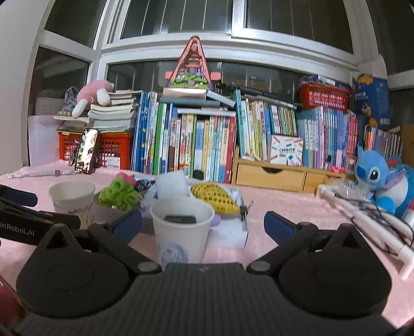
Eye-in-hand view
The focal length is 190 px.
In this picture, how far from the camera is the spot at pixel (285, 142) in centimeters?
60.5
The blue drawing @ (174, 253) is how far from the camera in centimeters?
19.7
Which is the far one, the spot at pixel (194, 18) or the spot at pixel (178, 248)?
spot at pixel (194, 18)
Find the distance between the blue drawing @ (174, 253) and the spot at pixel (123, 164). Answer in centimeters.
52.8
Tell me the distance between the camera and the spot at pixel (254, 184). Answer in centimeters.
61.9
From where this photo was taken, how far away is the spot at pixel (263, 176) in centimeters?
61.2
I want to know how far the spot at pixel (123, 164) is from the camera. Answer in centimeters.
64.7
